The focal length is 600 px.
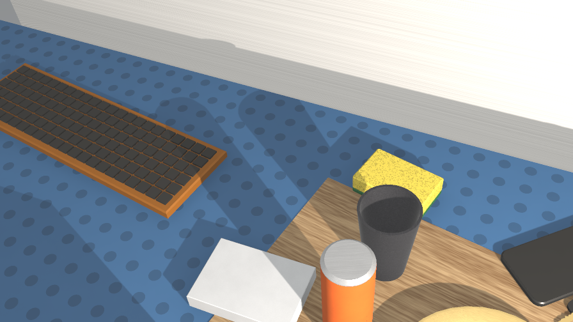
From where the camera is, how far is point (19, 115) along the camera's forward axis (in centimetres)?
92.3

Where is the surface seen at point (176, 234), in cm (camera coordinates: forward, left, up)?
(76.5, 14.1, -9.4)

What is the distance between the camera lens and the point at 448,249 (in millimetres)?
722

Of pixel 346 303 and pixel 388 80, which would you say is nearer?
pixel 346 303

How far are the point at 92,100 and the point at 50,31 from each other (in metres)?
0.640

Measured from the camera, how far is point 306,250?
2.410ft

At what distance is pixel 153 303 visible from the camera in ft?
2.291

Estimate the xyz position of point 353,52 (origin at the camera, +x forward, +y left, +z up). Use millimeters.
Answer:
(1092, -122, 198)

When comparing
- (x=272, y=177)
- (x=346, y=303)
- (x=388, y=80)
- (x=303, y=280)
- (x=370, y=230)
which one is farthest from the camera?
(x=388, y=80)

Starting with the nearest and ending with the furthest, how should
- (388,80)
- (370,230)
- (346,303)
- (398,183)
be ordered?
(346,303)
(370,230)
(398,183)
(388,80)

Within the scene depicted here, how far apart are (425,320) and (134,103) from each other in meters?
0.566

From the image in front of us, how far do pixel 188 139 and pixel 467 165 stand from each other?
0.391 metres

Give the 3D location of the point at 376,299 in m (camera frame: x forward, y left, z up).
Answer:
(0.681, -0.102, -0.158)

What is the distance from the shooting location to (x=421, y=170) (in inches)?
30.46

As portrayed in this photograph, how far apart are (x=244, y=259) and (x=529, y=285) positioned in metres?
0.324

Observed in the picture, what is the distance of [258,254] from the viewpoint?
0.708 m

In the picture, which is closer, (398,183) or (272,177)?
(398,183)

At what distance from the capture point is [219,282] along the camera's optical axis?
68.5 cm

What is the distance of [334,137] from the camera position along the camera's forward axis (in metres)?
0.869

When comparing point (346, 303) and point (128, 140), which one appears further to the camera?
point (128, 140)

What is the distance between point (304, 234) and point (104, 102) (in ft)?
1.310

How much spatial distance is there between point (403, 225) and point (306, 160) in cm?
20.4

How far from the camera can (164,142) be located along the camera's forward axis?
0.861 meters
